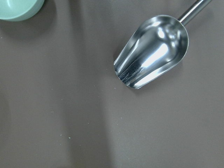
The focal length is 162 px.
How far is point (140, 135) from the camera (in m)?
0.334
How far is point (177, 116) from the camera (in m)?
0.329
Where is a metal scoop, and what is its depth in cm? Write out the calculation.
Pixel: (152, 51)
Edges: (143, 22), (184, 55)
Apparent span = sqrt((184 - 143)^2 + (55 - 22)^2) = 53 px
Physical span ≈ 9.4 cm
Depth = focal length * physical span / apparent span = 162 * 9.4 / 53 = 28.7 cm
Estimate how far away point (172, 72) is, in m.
0.328
